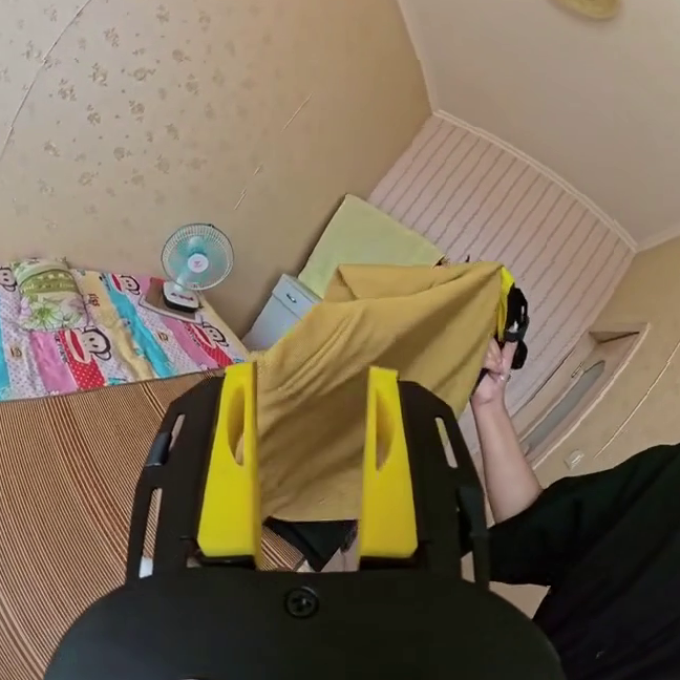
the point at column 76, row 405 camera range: 59 centimetres
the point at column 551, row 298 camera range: 205 centimetres
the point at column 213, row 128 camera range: 114 centimetres
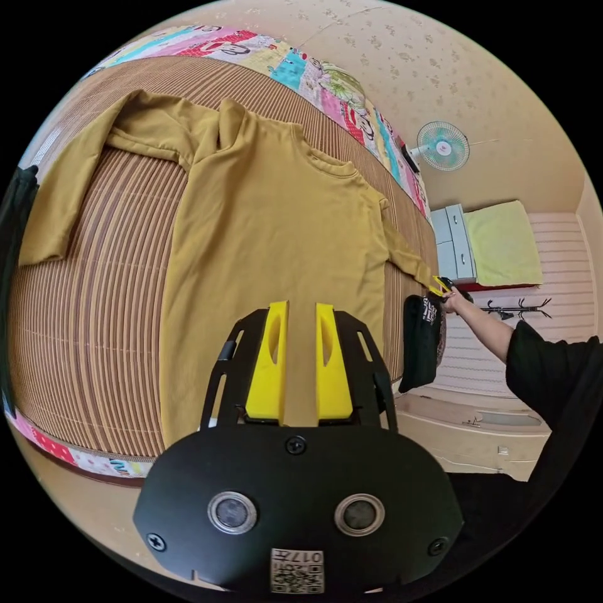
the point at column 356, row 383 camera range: 7 centimetres
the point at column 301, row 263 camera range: 25 centimetres
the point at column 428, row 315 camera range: 48 centimetres
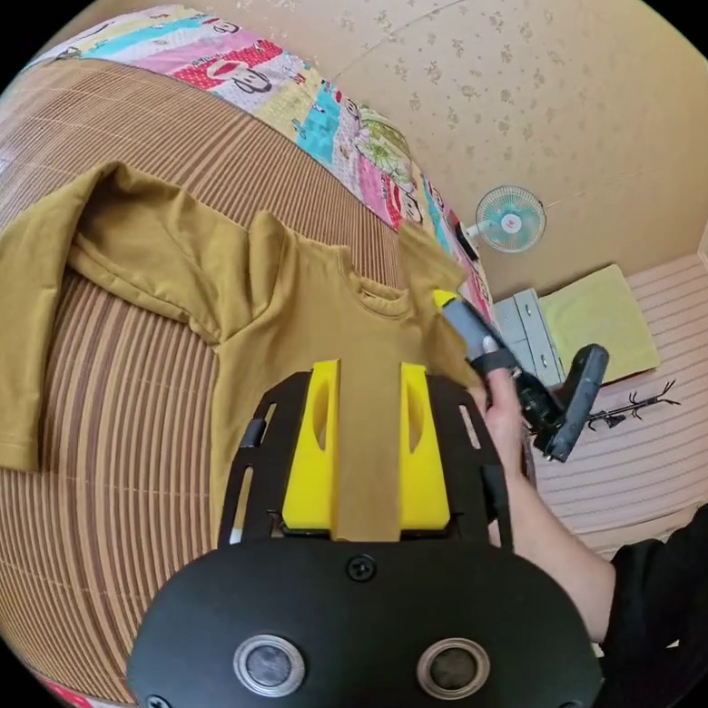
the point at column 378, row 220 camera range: 55 centimetres
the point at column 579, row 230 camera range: 118 centimetres
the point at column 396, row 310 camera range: 44 centimetres
